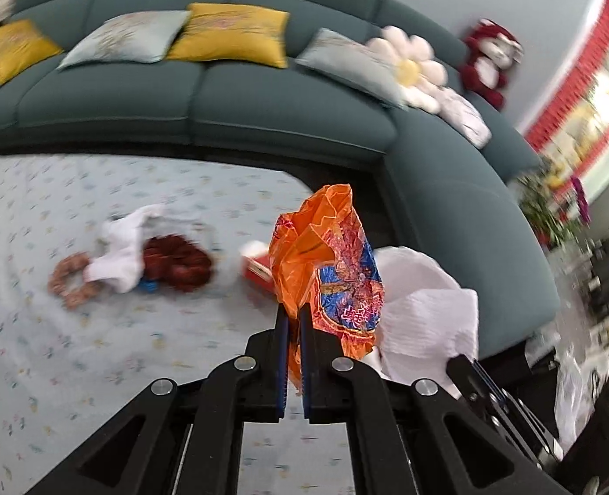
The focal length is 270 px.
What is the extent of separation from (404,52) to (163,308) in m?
1.453

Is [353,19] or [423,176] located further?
[353,19]

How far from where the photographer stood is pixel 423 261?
0.413m

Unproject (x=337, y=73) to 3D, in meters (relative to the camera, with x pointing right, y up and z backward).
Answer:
(0.125, 0.619, -0.819)

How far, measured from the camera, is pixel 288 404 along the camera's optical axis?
0.853 ft

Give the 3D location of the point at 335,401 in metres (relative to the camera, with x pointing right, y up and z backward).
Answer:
(0.009, -0.045, -0.070)

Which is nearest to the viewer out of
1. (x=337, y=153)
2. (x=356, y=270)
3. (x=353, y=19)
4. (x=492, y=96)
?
(x=356, y=270)

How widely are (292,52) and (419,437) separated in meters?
1.290

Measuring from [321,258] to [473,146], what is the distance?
144.5cm

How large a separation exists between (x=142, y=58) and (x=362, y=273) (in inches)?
37.40

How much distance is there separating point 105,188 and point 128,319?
21.6 cm

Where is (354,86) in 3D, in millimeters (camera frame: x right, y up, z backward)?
(187, 586, -855)

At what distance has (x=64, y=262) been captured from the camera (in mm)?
230

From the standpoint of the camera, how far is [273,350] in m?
0.091

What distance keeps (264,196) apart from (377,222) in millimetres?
830

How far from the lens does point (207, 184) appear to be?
39.2 cm

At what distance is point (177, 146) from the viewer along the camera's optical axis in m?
0.801

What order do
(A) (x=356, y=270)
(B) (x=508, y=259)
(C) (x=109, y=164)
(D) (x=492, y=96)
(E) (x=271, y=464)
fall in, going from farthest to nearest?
1. (D) (x=492, y=96)
2. (B) (x=508, y=259)
3. (C) (x=109, y=164)
4. (E) (x=271, y=464)
5. (A) (x=356, y=270)

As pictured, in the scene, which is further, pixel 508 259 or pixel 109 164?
pixel 508 259

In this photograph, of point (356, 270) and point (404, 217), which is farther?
point (404, 217)

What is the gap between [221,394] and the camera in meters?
0.066

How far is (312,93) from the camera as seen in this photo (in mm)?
783

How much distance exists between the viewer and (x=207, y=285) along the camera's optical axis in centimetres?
30.6
